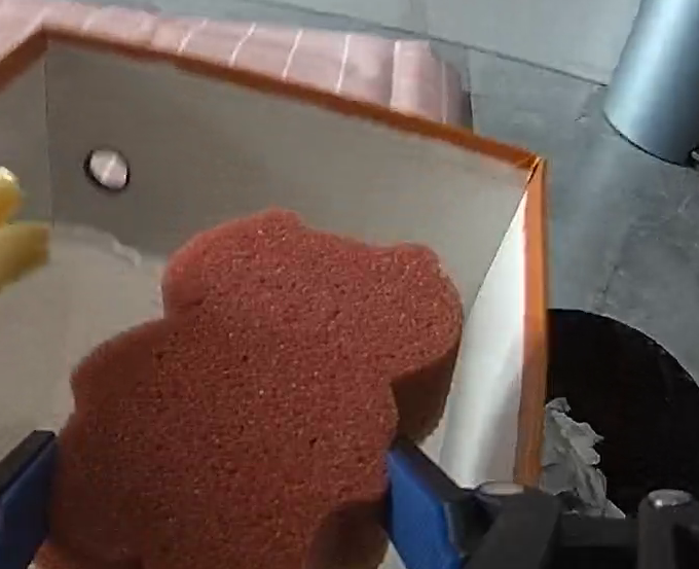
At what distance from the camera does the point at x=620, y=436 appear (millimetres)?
Around 616 mm
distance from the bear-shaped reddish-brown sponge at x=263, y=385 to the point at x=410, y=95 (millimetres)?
Around 396 mm
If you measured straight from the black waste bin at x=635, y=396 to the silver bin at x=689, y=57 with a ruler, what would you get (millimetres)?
Around 838 mm
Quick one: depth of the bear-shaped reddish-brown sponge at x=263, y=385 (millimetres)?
Around 144 mm
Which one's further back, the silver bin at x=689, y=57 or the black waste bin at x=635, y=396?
The silver bin
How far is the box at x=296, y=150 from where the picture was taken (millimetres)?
Around 297 mm
